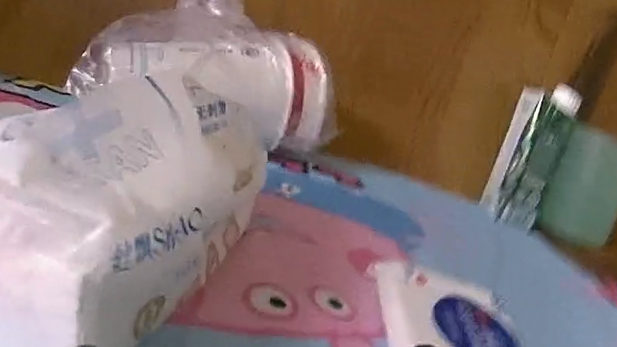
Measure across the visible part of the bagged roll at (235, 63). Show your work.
True size ≈ 16.2 cm
Endpoints: (107, 27), (333, 91)
Apparent size = sqrt((333 - 107)^2 + (91 - 27)^2) = 235 px
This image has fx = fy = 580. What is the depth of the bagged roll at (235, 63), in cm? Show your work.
Depth = focal length * true size / apparent size = 580 * 16.2 / 235 = 40.0 cm
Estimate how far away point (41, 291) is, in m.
0.148
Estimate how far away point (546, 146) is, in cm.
45.3
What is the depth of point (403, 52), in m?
0.491
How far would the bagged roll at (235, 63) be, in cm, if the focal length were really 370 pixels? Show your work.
Depth = focal length * true size / apparent size = 370 * 16.2 / 235 = 25.5 cm
